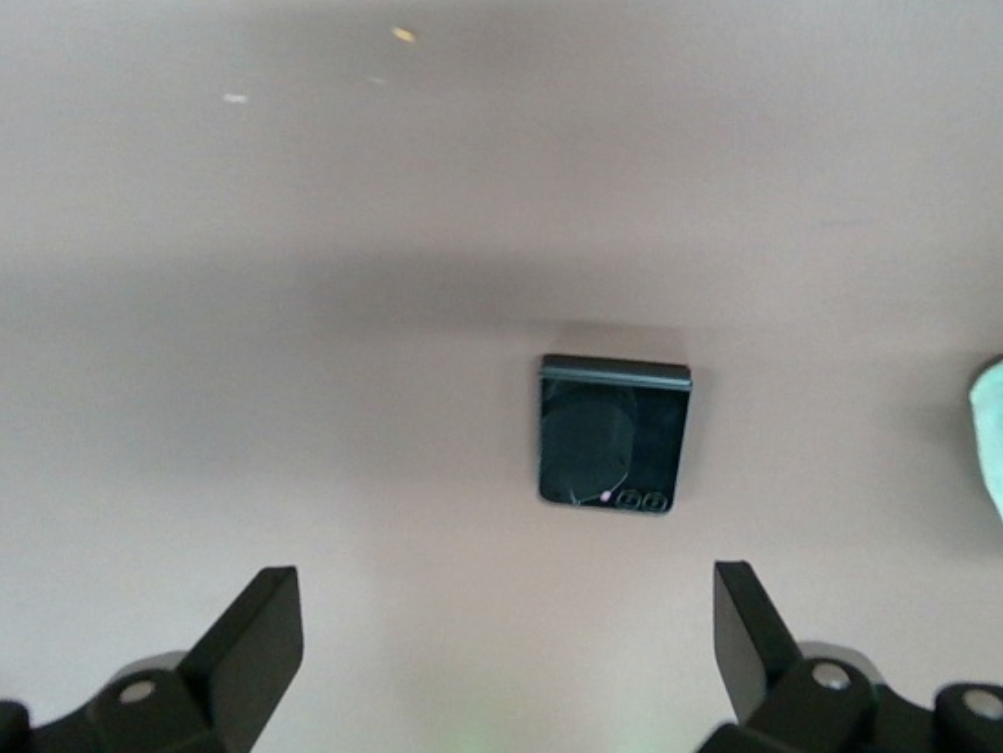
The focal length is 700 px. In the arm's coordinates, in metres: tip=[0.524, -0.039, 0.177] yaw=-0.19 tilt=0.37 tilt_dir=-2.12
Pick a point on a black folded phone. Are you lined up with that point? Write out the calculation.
Black folded phone: pixel (615, 432)
Where the gripper would land: (577, 281)
Gap right in the image ≈ 0.019 m
Gap up in the image ≈ -0.074 m
Image right, in the arm's axes = (cos(yaw), sin(yaw)) = (cos(-0.19), sin(-0.19)) = (0.982, -0.189)
Image up, in the arm's axes = (-sin(yaw), cos(yaw)) = (0.189, 0.982)
Move = gap right × image right + gap up × image up = 0.019 × (0.982, -0.189) + (-0.074) × (0.189, 0.982) = (0.005, -0.076) m
Target = tip + move = (0.524, -0.039) + (0.005, -0.076) = (0.529, -0.115) m
Length of the move = √(0.005² + (-0.076)²) = 0.076 m
Lined up (within 0.02 m)? 0.076 ≥ 0.02, so no
